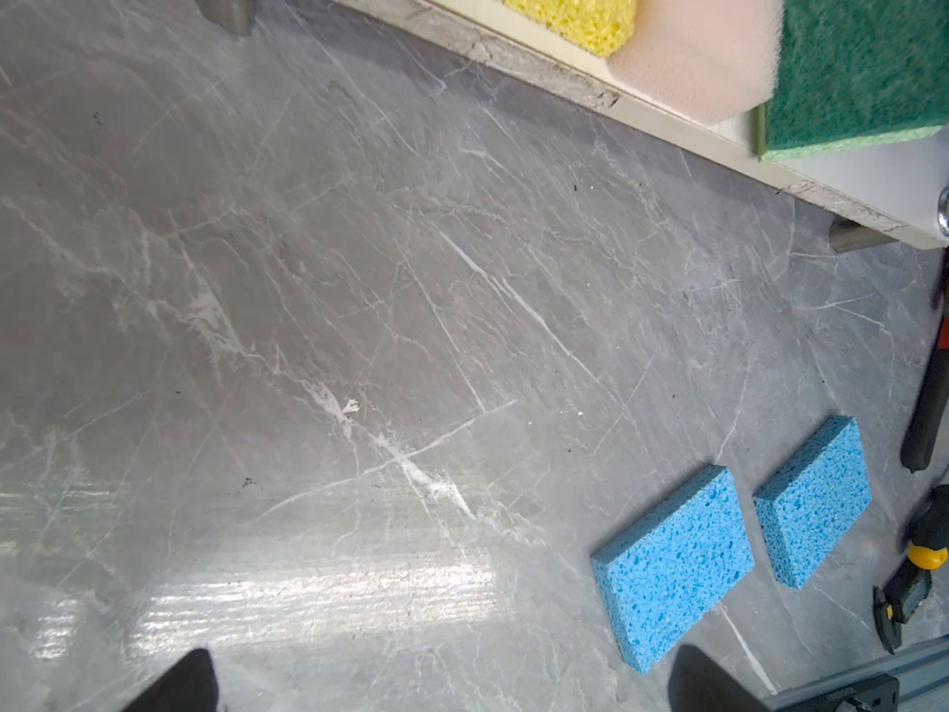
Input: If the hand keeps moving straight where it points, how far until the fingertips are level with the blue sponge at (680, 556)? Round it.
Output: 16 cm
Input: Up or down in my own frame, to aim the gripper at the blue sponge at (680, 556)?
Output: down
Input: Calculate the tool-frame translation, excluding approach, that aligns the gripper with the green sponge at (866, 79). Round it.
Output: right: 19 cm / up: 12 cm
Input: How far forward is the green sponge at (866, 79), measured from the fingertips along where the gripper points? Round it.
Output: 19 cm
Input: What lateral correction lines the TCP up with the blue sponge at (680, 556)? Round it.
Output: right: 15 cm
